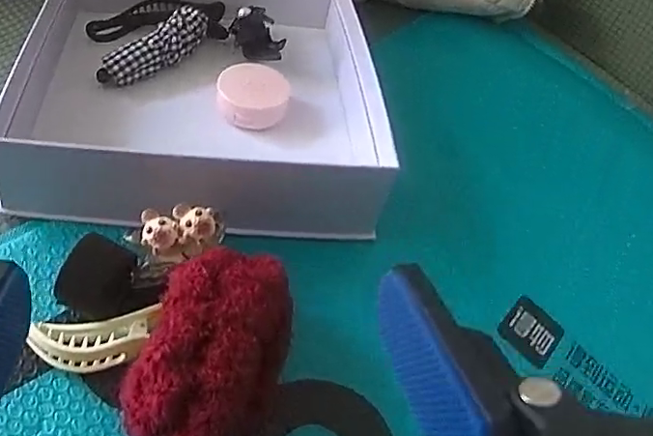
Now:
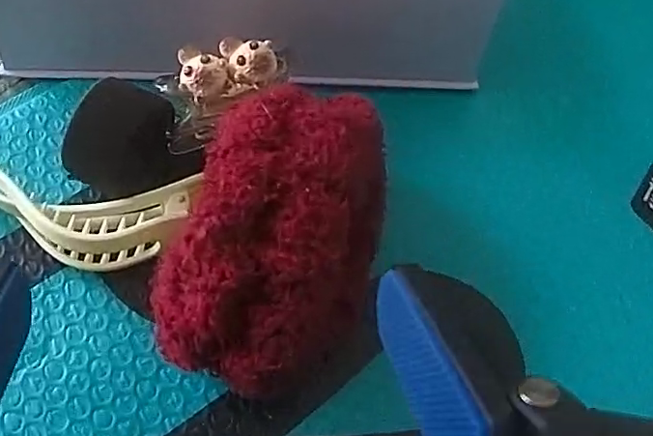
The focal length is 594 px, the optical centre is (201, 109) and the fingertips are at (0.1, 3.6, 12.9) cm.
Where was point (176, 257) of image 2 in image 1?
[139, 370]
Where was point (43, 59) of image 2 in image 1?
[35, 204]
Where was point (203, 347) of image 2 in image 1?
[156, 429]
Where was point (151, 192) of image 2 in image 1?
[119, 318]
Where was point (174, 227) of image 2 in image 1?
[136, 345]
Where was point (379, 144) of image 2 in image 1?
[285, 295]
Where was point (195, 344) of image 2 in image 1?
[151, 427]
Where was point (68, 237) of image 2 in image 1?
[56, 347]
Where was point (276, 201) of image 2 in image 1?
[208, 336]
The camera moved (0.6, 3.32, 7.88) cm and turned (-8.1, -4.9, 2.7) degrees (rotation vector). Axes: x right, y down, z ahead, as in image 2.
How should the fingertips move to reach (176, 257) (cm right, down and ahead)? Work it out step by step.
In image 1: (139, 370)
Lens distortion: too large to triangulate
Estimated depth ≈ 16.2 cm
Right of the camera = (x − centre x) × depth ÷ focal length = (176 − 201) × 16.2 ÷ 594 = -0.7 cm
Down from the camera = (y − centre y) × depth ÷ focal length = (257 − 109) × 16.2 ÷ 594 = 4.0 cm
Offset = (right, down, depth) − fingertips = (-0.7, 4.0, 16.2) − (0.1, 3.6, 12.9) = (-0.8, 0.4, 3.3) cm
Would closing now pinch that exact spot? no
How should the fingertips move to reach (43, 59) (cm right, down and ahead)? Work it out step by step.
In image 1: (35, 204)
Lens distortion: too large to triangulate
Estimated depth ≈ 26.2 cm
Right of the camera ≈ -7.2 cm
Down from the camera ≈ -2.3 cm
Offset = (right, down, depth) − fingertips = (-7.2, -2.3, 26.2) − (0.1, 3.6, 12.9) = (-7.3, -5.9, 13.3) cm
Would closing now pinch that exact spot? no
